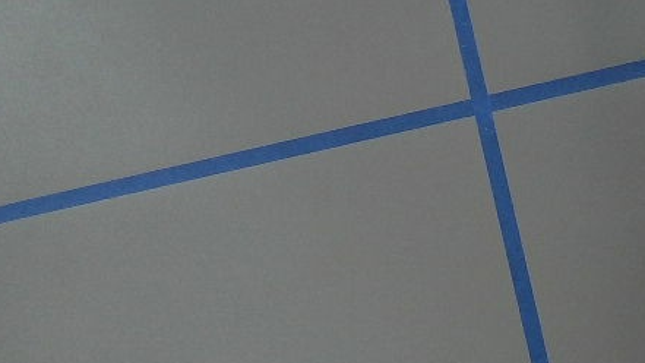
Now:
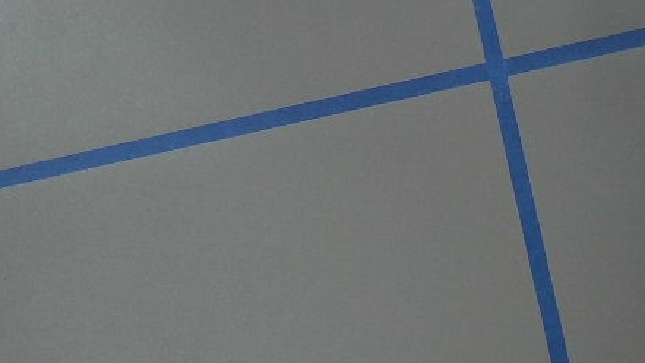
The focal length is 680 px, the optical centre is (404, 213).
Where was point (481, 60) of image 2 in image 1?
[467, 97]
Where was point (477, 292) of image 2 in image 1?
[465, 322]
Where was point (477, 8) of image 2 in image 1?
[462, 46]
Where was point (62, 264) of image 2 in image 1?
[58, 297]
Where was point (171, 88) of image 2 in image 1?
[165, 125]
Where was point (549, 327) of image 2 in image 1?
[535, 356]
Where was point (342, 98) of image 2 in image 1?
[332, 134]
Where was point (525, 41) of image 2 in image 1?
[509, 78]
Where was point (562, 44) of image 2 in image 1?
[545, 80]
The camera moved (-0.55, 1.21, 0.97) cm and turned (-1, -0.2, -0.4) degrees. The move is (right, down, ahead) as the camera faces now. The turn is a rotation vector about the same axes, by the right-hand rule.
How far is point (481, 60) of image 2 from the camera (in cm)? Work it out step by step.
Same point in image 1: (467, 97)
Lens distortion: small
Corrected for the turn = (467, 97) rotated by (1, 0.2, 0.4) degrees = (470, 85)
Disparity in y = 85 − 60 = 25 px
Pixels from centre = 85 − 213 = -128 px
Depth = (focal length × move down − pixels from centre × move ahead) / disparity = (680 × 1.21 − (-128) × 0.97) / 25 = (822.8 − (-124.16)) / 25 = 946.96 / 25 = 37.9 cm
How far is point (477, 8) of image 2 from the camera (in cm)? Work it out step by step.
Same point in image 1: (462, 46)
Lens distortion: small
Corrected for the turn = (462, 46) rotated by (1, 0.2, 0.4) degrees = (466, 34)
Disparity in y = 34 − 8 = 26 px
Pixels from centre = 34 − 213 = -179 px
Depth = (focal length × move down − pixels from centre × move ahead) / disparity = (680 × 1.21 − (-179) × 0.97) / 26 = (822.8 − (-173.63)) / 26 = 996.43 / 26 = 38.3 cm
